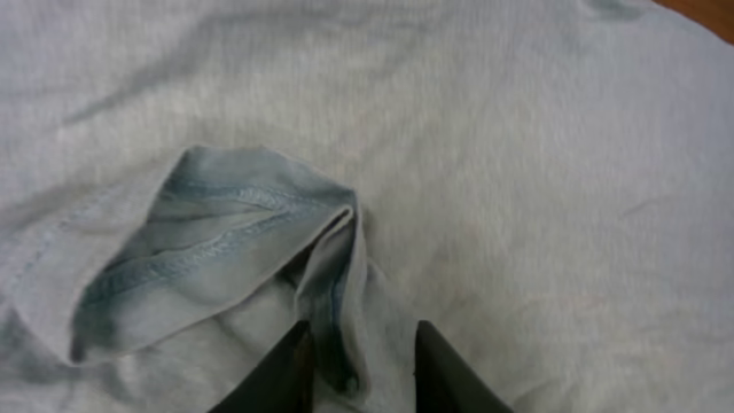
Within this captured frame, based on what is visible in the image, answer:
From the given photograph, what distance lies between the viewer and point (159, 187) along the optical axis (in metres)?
0.109

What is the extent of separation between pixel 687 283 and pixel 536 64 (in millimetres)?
148

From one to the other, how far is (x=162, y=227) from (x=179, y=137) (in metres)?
0.029

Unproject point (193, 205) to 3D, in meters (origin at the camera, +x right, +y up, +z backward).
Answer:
(-0.054, 0.001, -0.114)

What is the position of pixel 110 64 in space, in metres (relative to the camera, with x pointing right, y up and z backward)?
(-0.072, 0.040, -0.103)

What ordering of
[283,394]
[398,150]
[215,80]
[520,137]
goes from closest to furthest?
[283,394], [215,80], [398,150], [520,137]

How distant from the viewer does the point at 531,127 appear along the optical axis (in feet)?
0.576

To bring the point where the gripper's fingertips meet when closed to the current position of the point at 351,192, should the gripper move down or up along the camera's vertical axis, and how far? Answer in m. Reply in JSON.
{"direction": "up", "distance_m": 0.039}

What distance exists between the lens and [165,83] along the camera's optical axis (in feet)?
0.369

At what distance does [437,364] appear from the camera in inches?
2.73

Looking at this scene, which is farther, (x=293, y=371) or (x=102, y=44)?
(x=102, y=44)

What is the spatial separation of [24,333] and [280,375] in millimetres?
77

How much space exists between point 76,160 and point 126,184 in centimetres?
1.5

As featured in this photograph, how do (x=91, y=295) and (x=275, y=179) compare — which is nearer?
(x=91, y=295)

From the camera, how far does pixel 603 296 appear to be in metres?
0.177

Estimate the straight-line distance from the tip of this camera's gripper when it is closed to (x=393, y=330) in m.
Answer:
0.040

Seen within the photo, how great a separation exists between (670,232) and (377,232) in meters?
0.178

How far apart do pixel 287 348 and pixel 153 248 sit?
0.059 metres

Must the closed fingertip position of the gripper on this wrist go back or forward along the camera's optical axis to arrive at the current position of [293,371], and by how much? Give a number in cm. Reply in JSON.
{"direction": "back", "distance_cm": 2.6}

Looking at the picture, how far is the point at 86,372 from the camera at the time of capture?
98 millimetres

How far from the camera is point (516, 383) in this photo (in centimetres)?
15.0

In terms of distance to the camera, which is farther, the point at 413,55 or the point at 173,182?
the point at 413,55

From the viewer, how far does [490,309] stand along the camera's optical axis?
0.495 ft

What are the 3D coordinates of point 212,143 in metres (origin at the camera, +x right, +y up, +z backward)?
(-0.050, 0.020, -0.119)

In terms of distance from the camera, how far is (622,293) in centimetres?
18.2

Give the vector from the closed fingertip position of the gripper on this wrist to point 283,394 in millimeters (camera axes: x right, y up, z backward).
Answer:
(-14, 1, 31)

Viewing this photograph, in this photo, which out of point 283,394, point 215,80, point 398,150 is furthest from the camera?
point 398,150
